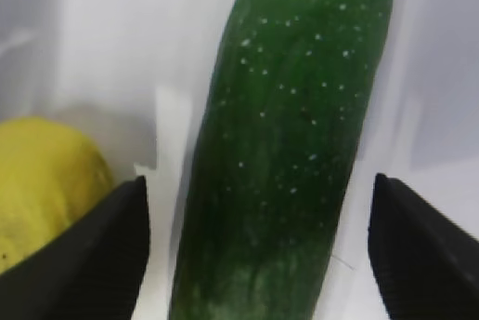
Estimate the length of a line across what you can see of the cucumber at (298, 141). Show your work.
Actual size ≈ 4.1 cm
Edge pixels: (204, 117), (354, 156)
Size in the image = √((354 - 204)² + (156 - 117)²) = 155 px
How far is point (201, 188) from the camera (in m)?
0.120
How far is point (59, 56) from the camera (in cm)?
14.3
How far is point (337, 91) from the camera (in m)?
0.109
